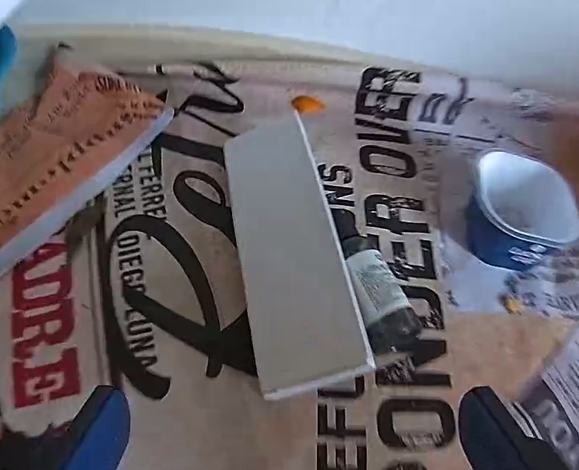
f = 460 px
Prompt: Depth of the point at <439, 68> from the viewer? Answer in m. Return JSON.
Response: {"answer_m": 0.307}

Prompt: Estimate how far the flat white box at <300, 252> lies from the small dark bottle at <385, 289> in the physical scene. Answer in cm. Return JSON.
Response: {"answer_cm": 4.8}

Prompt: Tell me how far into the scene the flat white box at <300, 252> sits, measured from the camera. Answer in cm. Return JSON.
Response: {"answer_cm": 23.1}

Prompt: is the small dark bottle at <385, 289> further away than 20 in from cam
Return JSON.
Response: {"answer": false}

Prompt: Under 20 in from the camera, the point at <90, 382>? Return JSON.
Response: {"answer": true}

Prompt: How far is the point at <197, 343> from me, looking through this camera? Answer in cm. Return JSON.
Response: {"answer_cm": 22.3}

